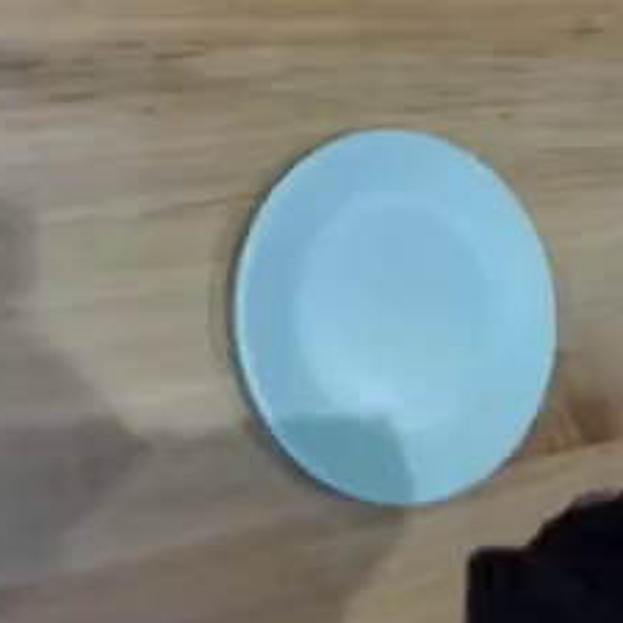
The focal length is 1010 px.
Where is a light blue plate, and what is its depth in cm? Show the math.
Pixel: (397, 283)
Edges: (395, 131), (395, 502)
Apparent span = 502 - 131 = 371 px
True span ≈ 11.4 cm
Depth = focal length × true span / apparent span = 1010 × 11.4 / 371 = 31.0 cm
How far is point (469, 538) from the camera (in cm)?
34.0
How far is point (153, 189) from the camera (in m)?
0.28
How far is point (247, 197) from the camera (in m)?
0.29
